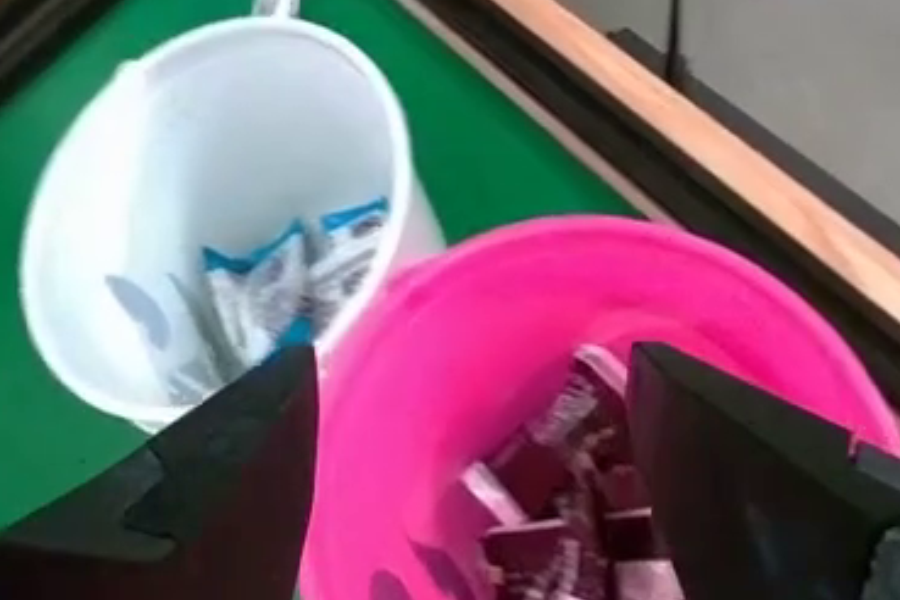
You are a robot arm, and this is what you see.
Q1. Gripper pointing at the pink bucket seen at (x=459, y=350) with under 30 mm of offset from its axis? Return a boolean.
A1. False

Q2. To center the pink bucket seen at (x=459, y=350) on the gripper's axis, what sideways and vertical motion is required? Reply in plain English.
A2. The alignment correction needed for the pink bucket seen at (x=459, y=350) in the tool frame is 4 mm right and 66 mm down.

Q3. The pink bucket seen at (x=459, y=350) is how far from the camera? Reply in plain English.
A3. The estimated depth of the pink bucket seen at (x=459, y=350) from the camera is 255 mm.

